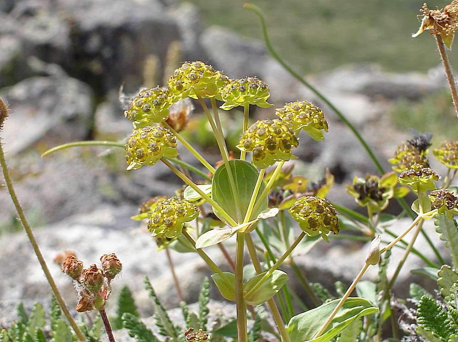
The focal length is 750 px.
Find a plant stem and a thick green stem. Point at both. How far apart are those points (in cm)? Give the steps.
Plant stem: pixel (224, 156), depth ≈ 15.9 cm
Thick green stem: pixel (199, 192), depth ≈ 15.6 cm
Offset in the image plane ≈ 0.9 cm
Depth offset = 15.9 − 15.6 = 0.3 cm
Straight-line distance = √(offset in the image plane² + depth offset²) = √(0.9² + 0.3²) = 0.9 cm
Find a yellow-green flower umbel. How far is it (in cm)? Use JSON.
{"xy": [376, 191], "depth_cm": 21.1}
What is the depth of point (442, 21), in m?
0.170
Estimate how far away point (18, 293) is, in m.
0.313
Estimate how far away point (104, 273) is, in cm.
15.4
